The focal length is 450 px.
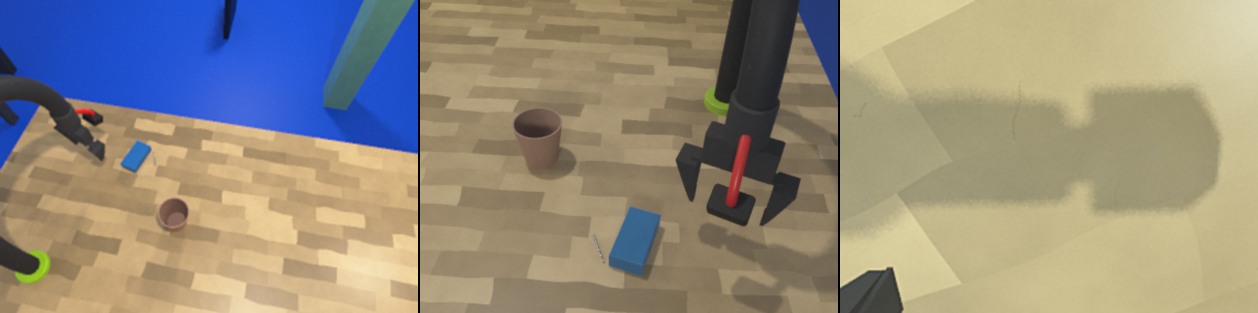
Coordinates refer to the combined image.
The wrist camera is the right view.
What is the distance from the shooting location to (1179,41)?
0.451 ft

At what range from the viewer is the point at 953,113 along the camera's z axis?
153mm

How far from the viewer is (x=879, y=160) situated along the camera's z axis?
162 mm

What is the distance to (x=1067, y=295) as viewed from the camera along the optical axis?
179mm

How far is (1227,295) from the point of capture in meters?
0.17

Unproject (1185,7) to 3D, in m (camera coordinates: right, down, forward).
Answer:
(0.041, -0.044, 0.134)

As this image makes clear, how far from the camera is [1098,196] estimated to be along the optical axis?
0.16 m

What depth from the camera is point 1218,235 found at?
163 mm

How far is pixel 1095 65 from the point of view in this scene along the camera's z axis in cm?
14.3

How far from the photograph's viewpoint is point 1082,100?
0.15 m
